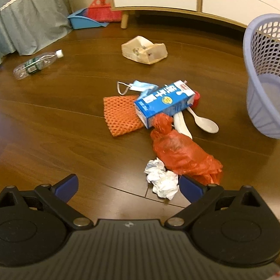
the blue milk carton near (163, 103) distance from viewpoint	301 millimetres
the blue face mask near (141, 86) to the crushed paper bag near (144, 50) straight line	154 millimetres
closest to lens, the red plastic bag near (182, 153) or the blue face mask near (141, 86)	the red plastic bag
